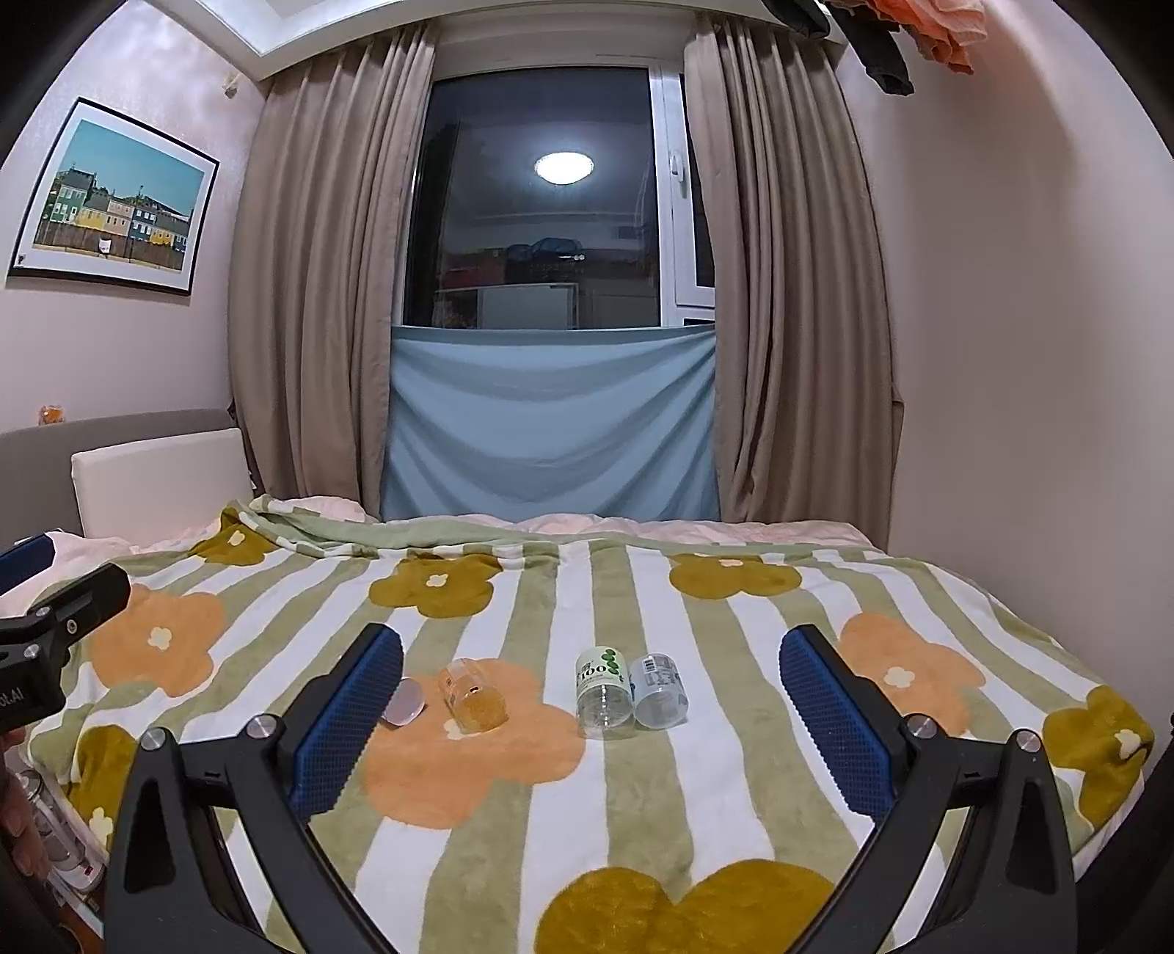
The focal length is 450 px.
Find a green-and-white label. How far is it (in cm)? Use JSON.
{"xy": [601, 667], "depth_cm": 48.7}
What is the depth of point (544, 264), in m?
1.369
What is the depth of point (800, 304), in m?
1.133
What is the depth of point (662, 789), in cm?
36.1
